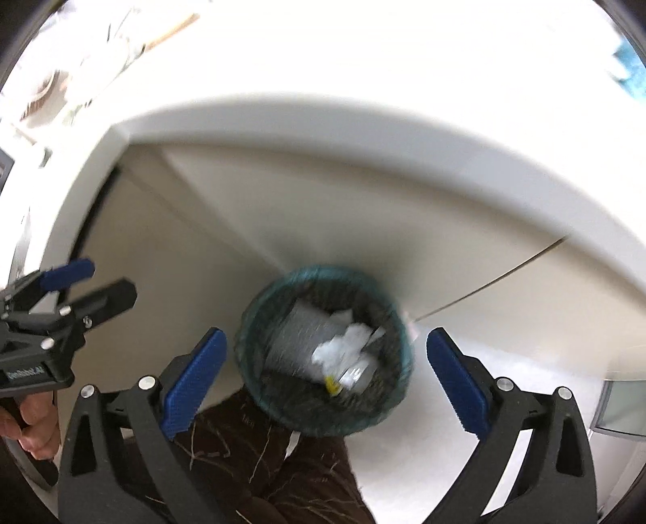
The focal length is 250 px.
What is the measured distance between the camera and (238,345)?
1.264 feet

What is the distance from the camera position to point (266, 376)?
0.404 m

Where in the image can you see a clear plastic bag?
(355,371)

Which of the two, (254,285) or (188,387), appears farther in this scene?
(254,285)

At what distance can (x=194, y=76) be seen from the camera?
122 millimetres

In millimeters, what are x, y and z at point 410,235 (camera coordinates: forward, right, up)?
(233, 79, 27)

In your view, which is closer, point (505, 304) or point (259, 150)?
point (259, 150)

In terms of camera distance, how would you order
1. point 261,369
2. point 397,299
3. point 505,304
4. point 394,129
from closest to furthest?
point 394,129, point 505,304, point 261,369, point 397,299

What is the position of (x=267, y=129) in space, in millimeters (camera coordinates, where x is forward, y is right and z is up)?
(128, -36, 79)

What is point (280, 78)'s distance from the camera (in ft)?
0.317

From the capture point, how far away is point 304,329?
462 mm

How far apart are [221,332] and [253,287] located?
0.574m

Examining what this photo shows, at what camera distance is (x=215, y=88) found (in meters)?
0.107

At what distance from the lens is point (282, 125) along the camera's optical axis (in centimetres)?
12.1

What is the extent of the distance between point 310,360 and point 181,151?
1.382 ft

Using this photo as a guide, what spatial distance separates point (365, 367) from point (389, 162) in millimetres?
423

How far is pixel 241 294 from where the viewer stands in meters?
0.602

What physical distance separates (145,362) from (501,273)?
544mm
